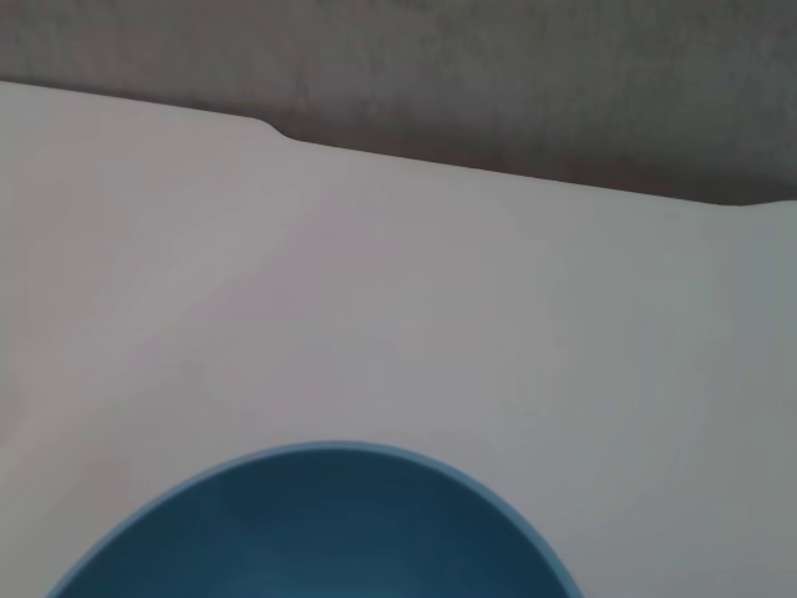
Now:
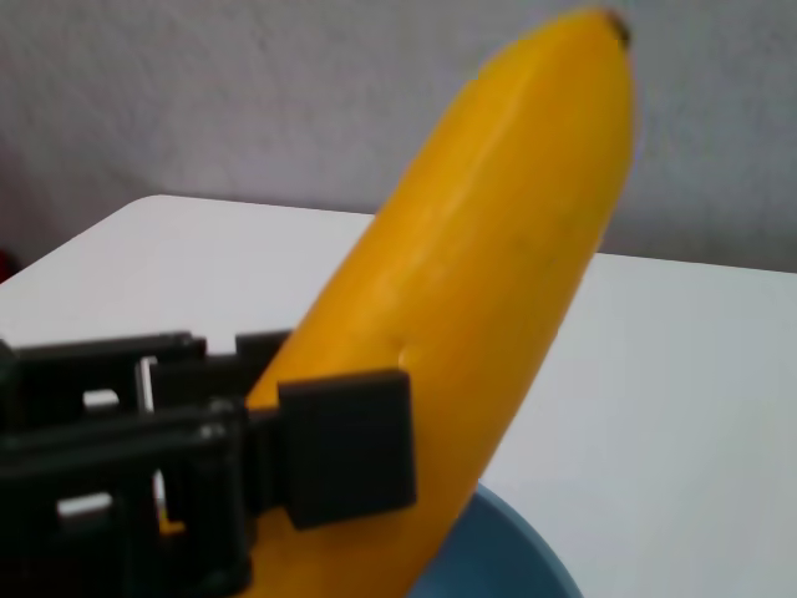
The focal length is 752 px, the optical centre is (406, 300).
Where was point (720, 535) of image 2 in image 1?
[446, 402]
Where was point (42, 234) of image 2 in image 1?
out of view
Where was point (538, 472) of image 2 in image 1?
[292, 350]
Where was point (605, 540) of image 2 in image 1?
[342, 407]
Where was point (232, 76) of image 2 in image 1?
out of view
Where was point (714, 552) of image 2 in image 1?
[437, 417]
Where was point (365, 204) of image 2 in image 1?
[171, 96]
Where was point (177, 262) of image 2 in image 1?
out of view
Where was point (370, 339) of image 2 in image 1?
out of view
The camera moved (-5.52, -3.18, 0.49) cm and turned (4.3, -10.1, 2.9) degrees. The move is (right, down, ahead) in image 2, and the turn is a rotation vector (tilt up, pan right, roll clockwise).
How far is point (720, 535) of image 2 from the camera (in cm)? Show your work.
Same point in image 1: (446, 402)
Lens distortion: small
With the camera's turn undone = (446, 402) rotated by (-4.3, 10.1, -2.9) degrees = (590, 458)
Disparity in x = 590 - 720 = -130 px
Pixels from centre = 590 - 406 = 184 px
Depth = (focal length * move right - pixels from centre * move ahead) / disparity = (752 * (-5.52) - 184 * 0.49) / (-130) = (-4151.04 - 90.16) / (-130) = -4241.2 / (-130) = 32.6 cm
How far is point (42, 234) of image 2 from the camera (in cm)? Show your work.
Same point in image 1: out of view, so can't triangulate
Depth by eye: about 104.8 cm
